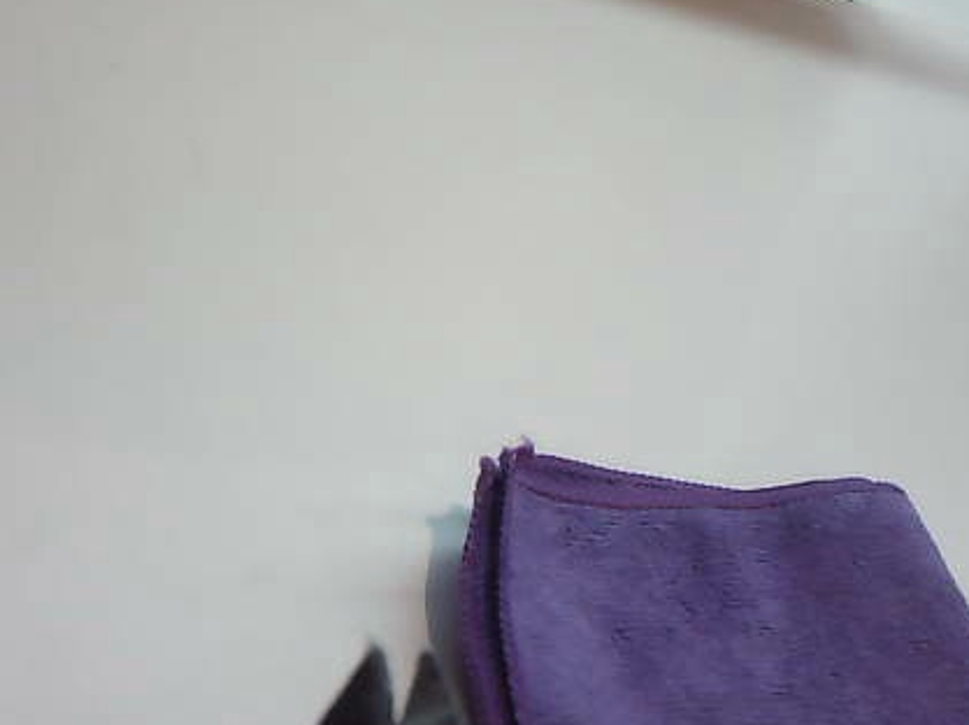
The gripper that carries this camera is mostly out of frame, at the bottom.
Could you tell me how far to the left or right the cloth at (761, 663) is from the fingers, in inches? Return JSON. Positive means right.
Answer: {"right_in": 3.0}
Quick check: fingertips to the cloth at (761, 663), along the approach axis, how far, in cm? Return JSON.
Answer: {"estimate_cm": 12.7}
